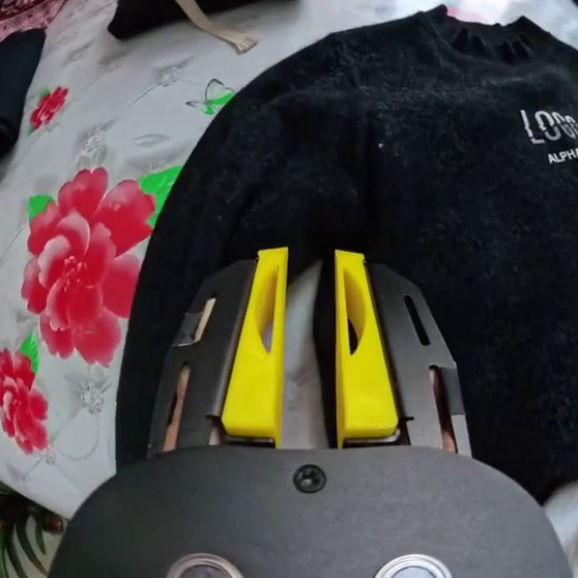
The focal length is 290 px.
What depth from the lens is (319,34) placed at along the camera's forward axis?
0.753 ft

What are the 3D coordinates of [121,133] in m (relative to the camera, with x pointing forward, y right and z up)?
(0.239, -0.173, 0.149)

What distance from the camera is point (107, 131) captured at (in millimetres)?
242

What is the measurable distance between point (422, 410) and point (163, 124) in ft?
0.962

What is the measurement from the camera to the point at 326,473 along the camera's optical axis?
0.051 metres

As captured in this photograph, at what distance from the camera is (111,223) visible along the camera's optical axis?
0.751ft

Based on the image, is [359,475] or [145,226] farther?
[145,226]

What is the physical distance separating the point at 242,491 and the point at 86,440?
0.874 ft

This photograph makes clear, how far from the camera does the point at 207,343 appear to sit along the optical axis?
83 millimetres

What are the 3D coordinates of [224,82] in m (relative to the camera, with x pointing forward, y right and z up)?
(0.232, -0.068, 0.196)

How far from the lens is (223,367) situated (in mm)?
77

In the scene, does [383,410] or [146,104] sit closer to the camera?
[383,410]

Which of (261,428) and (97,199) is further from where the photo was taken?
(97,199)

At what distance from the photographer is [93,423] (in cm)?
21.7

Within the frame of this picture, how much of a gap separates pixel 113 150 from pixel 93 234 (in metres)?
0.086

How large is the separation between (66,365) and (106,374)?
52 millimetres

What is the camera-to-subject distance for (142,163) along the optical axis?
0.232m

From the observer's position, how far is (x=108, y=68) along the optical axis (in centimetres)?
25.7

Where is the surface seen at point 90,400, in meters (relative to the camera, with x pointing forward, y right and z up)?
(0.220, -0.178, -0.103)

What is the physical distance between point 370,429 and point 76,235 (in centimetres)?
29.0

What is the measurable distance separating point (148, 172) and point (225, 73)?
0.125 m
